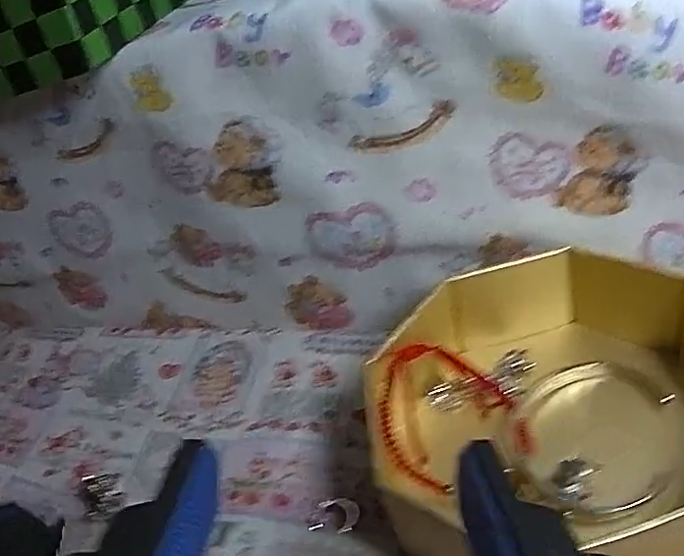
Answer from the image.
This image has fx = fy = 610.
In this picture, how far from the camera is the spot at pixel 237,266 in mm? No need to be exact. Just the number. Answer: 258
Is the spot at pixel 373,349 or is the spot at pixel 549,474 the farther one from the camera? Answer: spot at pixel 373,349
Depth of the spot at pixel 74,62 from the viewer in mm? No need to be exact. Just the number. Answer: 185
